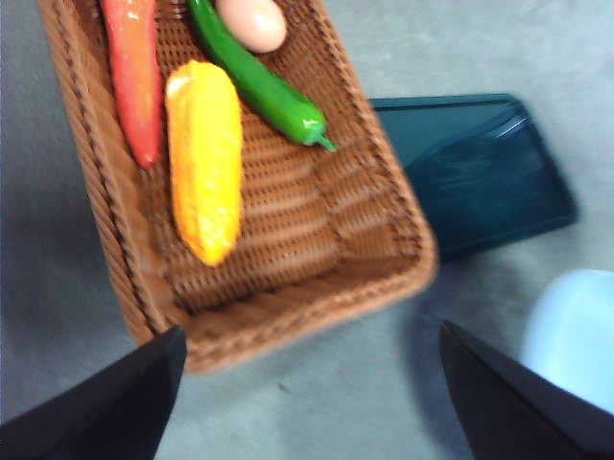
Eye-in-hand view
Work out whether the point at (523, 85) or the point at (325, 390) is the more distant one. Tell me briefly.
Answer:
The point at (523, 85) is deeper.
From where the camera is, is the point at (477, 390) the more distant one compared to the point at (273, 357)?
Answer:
No
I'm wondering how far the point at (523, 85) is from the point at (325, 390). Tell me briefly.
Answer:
Looks like 44.5 centimetres.
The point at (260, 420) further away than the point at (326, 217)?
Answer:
No
